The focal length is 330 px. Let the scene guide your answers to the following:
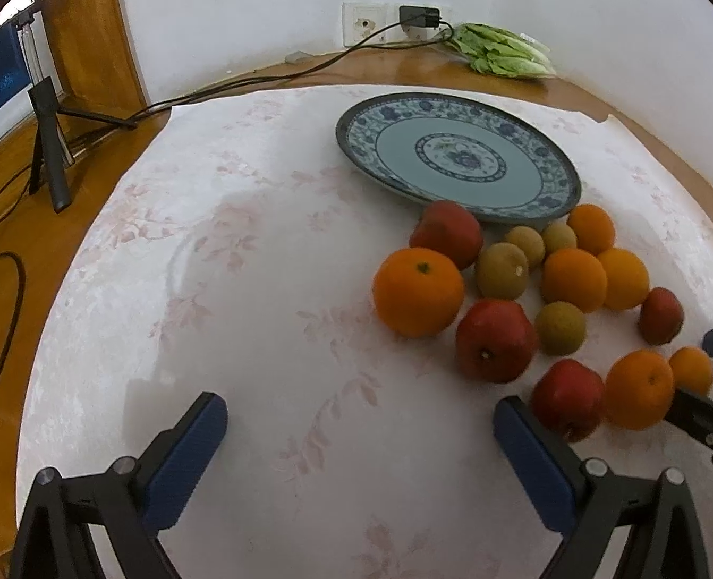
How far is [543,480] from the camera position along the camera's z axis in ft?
0.216

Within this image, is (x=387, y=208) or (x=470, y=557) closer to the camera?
(x=470, y=557)

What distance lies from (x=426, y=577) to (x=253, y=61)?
56.7cm

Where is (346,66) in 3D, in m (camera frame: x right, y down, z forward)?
(-0.014, -0.312, 0.381)

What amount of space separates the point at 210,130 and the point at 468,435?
300 mm

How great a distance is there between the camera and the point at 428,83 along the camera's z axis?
0.347 metres

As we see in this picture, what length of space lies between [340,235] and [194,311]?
0.267 feet

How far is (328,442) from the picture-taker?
0.106 m

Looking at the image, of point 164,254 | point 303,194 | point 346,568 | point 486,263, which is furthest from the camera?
point 303,194

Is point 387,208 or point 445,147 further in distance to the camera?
point 445,147

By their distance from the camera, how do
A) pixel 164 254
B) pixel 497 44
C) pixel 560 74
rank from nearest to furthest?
pixel 164 254
pixel 497 44
pixel 560 74

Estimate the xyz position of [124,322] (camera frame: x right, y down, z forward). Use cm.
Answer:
(-11.6, 1.5, 13.3)

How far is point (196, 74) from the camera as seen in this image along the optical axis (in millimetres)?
347

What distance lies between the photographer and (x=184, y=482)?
0.071 metres

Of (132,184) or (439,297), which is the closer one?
(439,297)

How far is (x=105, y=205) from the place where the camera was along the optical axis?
193 mm

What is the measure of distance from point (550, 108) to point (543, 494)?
426 mm

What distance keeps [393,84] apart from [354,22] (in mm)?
228

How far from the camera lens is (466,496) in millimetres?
93

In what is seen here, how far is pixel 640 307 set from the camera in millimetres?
142

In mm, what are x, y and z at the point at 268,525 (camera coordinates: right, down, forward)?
(-30, 80, 87)

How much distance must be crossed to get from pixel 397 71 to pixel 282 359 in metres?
0.413

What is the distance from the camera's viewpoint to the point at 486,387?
0.118 metres
